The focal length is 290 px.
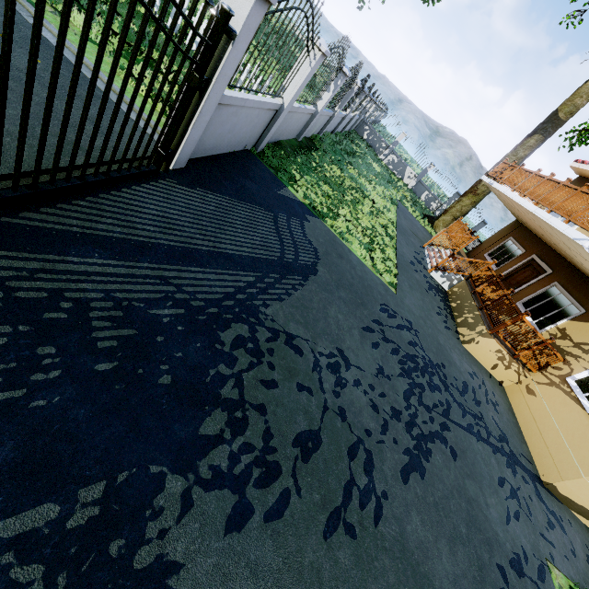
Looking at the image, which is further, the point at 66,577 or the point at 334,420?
the point at 334,420

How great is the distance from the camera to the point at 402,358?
5.84 metres

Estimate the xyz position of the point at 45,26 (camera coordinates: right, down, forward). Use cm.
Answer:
(-385, -415, 455)

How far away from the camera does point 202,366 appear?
2918 mm

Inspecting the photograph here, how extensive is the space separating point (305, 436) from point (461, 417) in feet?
14.4

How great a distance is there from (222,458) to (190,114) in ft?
13.3

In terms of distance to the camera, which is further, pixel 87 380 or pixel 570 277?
pixel 570 277

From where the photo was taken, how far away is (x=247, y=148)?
695 cm

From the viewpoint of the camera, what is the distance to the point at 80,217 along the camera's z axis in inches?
119

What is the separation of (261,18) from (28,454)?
485cm

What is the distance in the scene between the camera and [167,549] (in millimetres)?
1969

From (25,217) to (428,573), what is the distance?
17.8 feet

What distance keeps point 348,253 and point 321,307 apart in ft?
8.94

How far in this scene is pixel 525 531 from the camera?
16.4ft

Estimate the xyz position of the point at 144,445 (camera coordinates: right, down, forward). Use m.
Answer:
(-1.13, 1.15, 2.23)

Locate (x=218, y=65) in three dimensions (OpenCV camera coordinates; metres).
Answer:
(-0.91, -2.74, 3.53)

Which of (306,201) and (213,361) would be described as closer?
(213,361)

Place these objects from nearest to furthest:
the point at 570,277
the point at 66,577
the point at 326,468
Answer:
the point at 66,577 → the point at 326,468 → the point at 570,277

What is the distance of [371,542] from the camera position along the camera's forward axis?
299 cm

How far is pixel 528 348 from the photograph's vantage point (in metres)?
8.45

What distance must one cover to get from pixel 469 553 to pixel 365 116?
25.5 metres

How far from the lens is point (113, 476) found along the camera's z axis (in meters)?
2.01

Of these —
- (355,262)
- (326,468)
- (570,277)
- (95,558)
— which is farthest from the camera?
(570,277)
